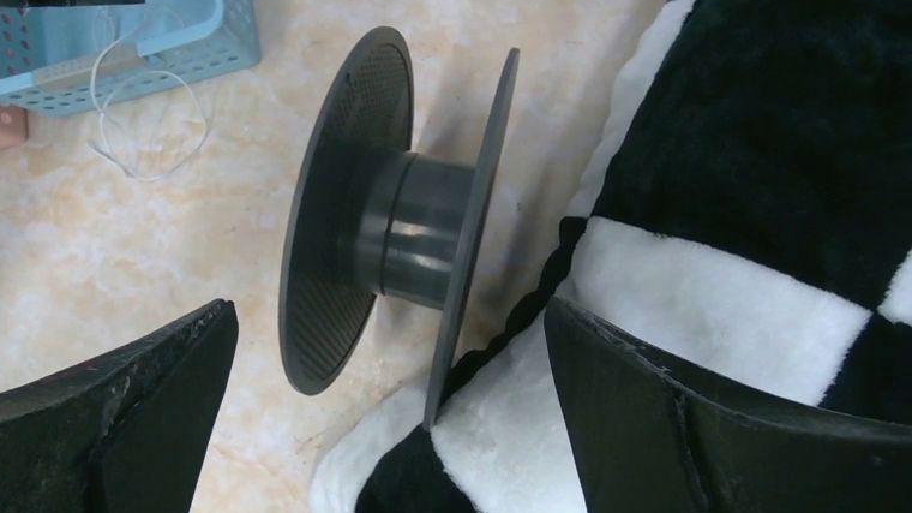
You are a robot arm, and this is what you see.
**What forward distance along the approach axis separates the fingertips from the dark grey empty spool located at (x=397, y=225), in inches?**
3.1 inches

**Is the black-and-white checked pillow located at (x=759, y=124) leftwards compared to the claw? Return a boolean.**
false

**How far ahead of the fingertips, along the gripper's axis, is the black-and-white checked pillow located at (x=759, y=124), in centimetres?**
8.4 centimetres

